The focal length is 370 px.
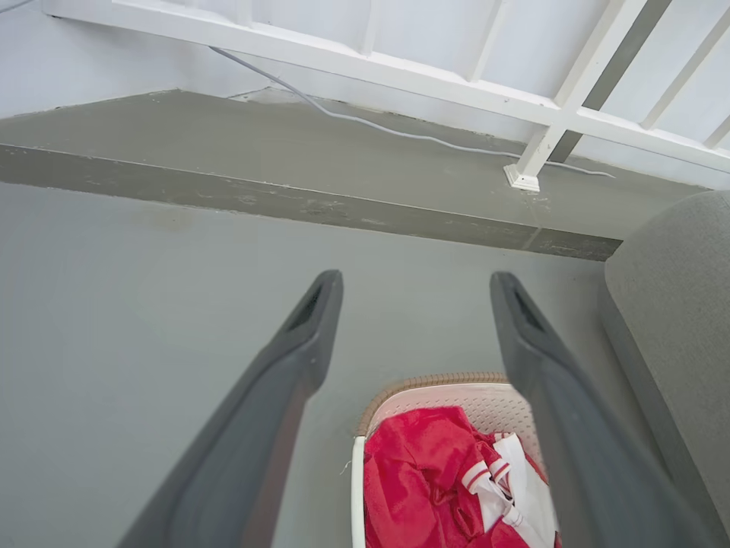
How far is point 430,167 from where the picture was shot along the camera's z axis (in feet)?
2.473

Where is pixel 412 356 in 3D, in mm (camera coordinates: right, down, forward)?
(72, 124, 559)

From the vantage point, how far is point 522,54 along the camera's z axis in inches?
31.62

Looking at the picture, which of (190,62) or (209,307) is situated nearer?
(209,307)

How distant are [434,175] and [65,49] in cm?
64.4

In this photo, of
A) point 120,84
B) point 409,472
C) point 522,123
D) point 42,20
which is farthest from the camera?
point 522,123

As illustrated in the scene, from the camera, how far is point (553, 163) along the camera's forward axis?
878mm

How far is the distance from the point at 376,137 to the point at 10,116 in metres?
0.614

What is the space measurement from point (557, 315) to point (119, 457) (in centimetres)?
67.8

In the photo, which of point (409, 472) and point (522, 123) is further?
point (522, 123)

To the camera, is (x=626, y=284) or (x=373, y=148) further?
(x=373, y=148)

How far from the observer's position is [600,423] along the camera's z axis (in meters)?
0.057

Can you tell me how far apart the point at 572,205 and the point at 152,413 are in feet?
2.761

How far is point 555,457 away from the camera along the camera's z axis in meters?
0.063

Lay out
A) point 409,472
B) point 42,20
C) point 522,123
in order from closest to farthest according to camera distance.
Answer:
point 409,472 < point 42,20 < point 522,123

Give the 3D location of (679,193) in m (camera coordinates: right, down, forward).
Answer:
(0.885, -0.226, 0.936)

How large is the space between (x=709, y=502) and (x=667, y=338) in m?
0.203

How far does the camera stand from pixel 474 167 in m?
0.789

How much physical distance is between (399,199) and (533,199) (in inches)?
12.31

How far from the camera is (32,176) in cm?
61.0

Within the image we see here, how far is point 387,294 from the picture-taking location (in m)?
0.621

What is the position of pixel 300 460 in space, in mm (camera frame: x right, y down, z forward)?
(-75, 220, 450)

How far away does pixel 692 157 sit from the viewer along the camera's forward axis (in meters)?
0.711
